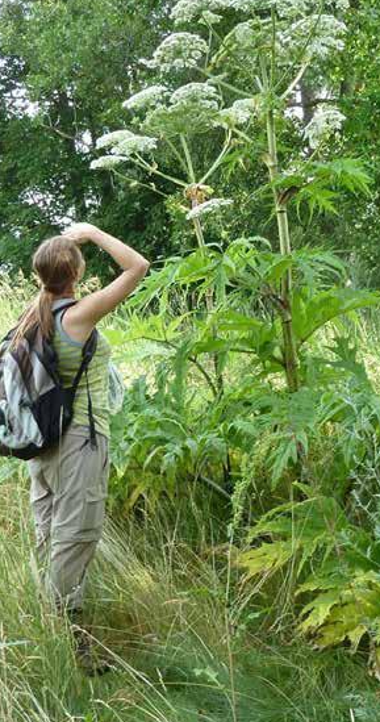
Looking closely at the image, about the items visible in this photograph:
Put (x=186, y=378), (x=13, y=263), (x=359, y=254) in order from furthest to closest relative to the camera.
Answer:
(x=13, y=263) → (x=359, y=254) → (x=186, y=378)

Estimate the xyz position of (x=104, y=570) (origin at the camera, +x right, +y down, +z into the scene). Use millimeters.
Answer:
(-394, 964, 4753)

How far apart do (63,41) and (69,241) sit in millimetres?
15186

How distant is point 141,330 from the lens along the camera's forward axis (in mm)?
4821

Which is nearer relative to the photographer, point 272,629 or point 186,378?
point 272,629

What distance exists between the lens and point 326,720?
3450 millimetres

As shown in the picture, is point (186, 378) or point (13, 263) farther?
point (13, 263)

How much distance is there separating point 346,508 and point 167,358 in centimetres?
108

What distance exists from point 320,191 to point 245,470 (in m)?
1.50

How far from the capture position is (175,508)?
5172mm

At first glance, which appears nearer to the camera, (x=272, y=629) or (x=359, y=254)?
(x=272, y=629)

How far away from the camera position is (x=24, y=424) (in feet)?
13.4

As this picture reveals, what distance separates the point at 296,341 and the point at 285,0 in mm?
1425

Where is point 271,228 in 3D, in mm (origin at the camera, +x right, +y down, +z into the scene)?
(1281, -2088, 16164)

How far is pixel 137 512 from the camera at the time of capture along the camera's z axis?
5.40 metres

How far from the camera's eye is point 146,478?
4922mm

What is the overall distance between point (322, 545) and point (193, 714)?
961 millimetres

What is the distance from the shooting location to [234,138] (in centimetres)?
503

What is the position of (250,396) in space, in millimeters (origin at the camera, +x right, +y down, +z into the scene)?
(271, 159, 4618)

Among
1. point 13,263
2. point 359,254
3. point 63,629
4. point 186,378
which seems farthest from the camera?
point 13,263

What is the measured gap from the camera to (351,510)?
4.46 meters

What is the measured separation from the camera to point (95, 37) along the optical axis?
17690 mm

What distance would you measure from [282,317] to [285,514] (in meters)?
0.86
